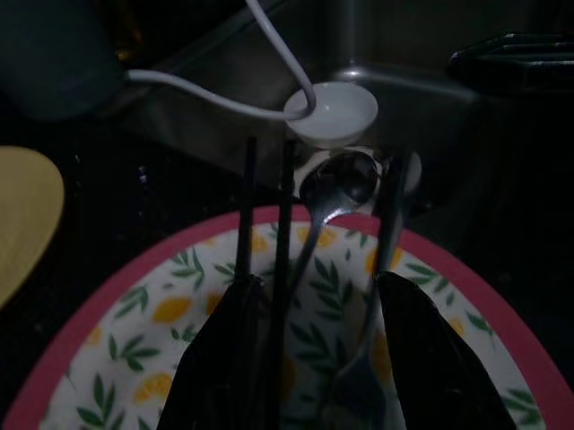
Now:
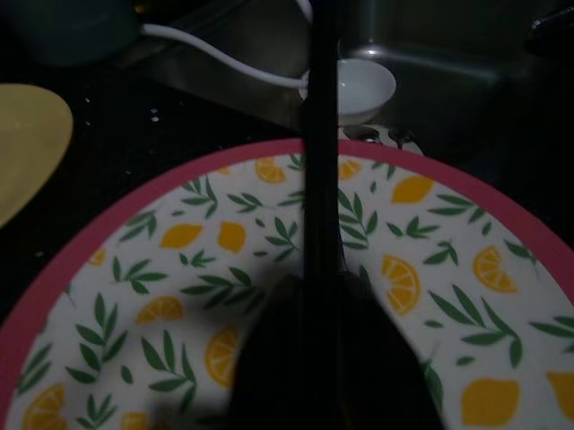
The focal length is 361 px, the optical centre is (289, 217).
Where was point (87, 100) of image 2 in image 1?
[76, 158]
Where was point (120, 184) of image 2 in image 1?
[112, 251]
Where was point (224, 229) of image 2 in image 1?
[211, 302]
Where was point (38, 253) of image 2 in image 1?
[37, 327]
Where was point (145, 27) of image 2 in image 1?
[130, 73]
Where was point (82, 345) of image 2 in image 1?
[83, 427]
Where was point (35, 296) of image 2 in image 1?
[37, 380]
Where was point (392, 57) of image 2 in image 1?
[374, 77]
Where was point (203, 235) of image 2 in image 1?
[191, 308]
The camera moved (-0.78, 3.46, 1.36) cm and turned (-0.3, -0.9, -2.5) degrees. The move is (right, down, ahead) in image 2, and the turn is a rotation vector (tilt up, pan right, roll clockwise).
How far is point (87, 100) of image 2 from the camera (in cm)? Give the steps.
Match in image 1: (76, 158)
Lens distortion: small
With the camera's turn undone = (76, 158) rotated by (0.3, 0.9, 2.5) degrees = (86, 148)
Disparity in y = 148 − 100 = 48 px
Pixels from centre = 148 − 217 = -69 px
Depth = (focal length × move down − pixels from centre × move ahead) ÷ disparity = (361 × 3.46 − (-69) × 1.36) ÷ 48 = (1249.06 − (-93.84)) ÷ 48 = 1342.9 ÷ 48 = 28.0 cm
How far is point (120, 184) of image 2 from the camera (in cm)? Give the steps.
Match in image 1: (112, 251)
Lens distortion: small
With the camera's turn undone = (112, 251) rotated by (0.3, 0.9, 2.5) degrees = (118, 241)
Disparity in y = 241 − 184 = 57 px
Pixels from centre = 241 − 217 = 24 px
Depth = (focal length × move down − pixels from centre × move ahead) ÷ disparity = (361 × 3.46 − 24 × 1.36) ÷ 57 = (1249.06 − 32.64) ÷ 57 = 1216.42 ÷ 57 = 21.3 cm
